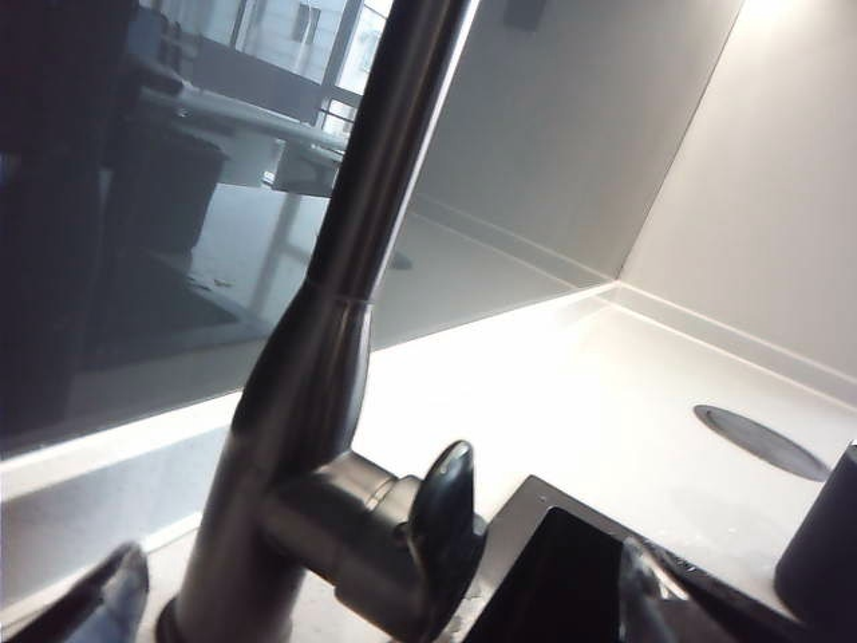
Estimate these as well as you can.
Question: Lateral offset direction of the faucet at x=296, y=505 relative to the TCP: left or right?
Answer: Left, that's it.

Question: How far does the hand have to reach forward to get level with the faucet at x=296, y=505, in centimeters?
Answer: 7.5 cm along the approach axis.

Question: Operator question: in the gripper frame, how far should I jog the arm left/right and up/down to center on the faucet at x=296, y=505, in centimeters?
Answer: You'd move 3.6 cm left and 6.4 cm down.

